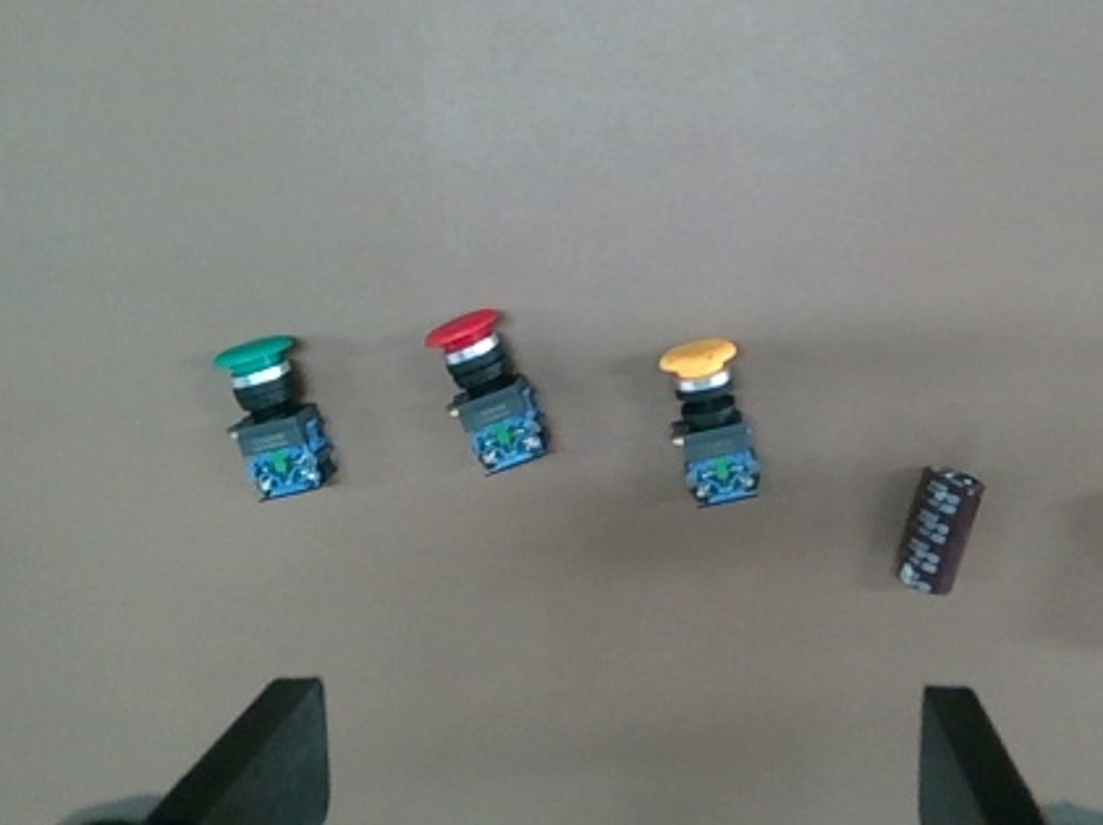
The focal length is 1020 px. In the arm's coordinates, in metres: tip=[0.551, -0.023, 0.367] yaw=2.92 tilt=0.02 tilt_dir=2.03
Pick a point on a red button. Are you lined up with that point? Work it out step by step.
Red button: pixel (475, 326)
Going straight down, the gripper lands at: (665, 374)
Error right in the picture ≈ -0.093 m
Error up in the picture ≈ 0.026 m
Picture right, in the arm's axes = (cos(yaw), sin(yaw)) = (cos(2.92), sin(2.92)) = (-0.976, 0.220)
Picture up, in the arm's axes = (-sin(yaw), cos(yaw)) = (-0.220, -0.976)
Move = error right × picture right + error up × picture up = -0.093 × (-0.976, 0.220) + 0.026 × (-0.220, -0.976) = (0.085, -0.046) m
Goal = tip + move = (0.551, -0.023) + (0.085, -0.046) = (0.636, -0.069) m
Length of the move = √(0.085² + (-0.046)²) = 0.097 m
Lined up (within 0.02 m)? 0.097 ≥ 0.02, so no
